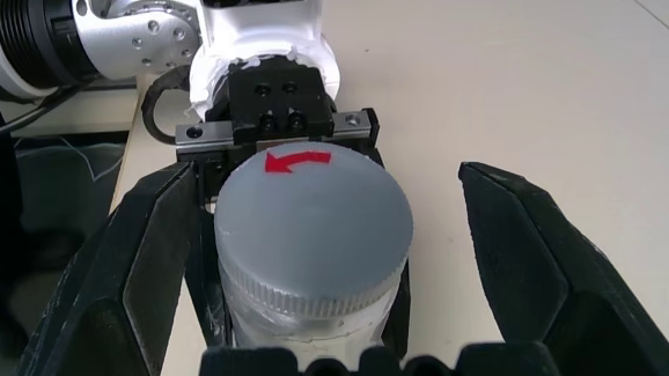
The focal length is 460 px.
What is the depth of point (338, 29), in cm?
52.4
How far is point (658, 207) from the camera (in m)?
0.341
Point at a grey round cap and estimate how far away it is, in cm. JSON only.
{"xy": [313, 221], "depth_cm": 10.4}
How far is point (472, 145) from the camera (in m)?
0.389
